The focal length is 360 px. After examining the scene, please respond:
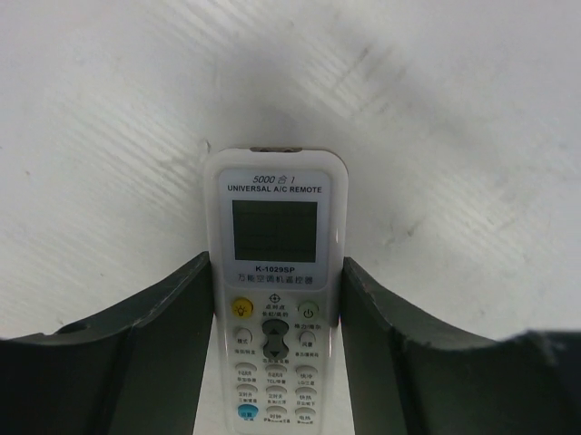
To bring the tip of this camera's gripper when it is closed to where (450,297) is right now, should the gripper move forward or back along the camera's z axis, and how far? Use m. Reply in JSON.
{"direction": "forward", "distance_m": 0.030}

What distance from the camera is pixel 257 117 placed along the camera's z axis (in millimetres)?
138

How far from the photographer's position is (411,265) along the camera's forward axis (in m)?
0.17

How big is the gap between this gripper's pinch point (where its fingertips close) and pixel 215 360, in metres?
0.07

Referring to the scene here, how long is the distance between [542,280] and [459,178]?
0.253ft

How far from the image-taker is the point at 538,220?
0.540 ft

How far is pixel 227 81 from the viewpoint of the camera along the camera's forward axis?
0.13 meters

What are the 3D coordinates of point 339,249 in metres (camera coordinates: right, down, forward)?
(0.018, 0.010, 0.129)

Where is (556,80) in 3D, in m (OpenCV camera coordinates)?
(0.106, -0.056, 0.139)

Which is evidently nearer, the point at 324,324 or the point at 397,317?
the point at 397,317

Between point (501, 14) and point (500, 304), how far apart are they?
0.13m

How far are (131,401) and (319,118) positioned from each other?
0.11 m

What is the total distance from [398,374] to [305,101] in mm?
105

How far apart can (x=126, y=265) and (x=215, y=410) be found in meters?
0.10

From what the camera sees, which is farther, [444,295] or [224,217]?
[444,295]

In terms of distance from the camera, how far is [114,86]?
5.13 inches

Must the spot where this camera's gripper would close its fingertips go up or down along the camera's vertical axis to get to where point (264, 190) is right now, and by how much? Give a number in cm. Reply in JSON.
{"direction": "up", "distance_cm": 2.8}

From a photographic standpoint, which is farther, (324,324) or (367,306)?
(324,324)

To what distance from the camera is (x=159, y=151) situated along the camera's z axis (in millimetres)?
141

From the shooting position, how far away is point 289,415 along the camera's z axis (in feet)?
0.50

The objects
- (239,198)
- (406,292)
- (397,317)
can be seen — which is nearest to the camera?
(397,317)

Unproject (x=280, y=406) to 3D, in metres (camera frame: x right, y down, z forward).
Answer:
(-0.003, 0.078, 0.150)

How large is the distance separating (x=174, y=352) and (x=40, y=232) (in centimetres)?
9.8

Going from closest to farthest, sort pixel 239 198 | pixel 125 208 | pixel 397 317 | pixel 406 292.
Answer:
1. pixel 397 317
2. pixel 239 198
3. pixel 125 208
4. pixel 406 292

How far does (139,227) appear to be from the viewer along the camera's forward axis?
6.05 inches

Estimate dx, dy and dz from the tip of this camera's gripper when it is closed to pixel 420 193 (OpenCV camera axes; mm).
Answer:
(63, -29, 6)

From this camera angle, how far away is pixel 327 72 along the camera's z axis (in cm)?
13.3
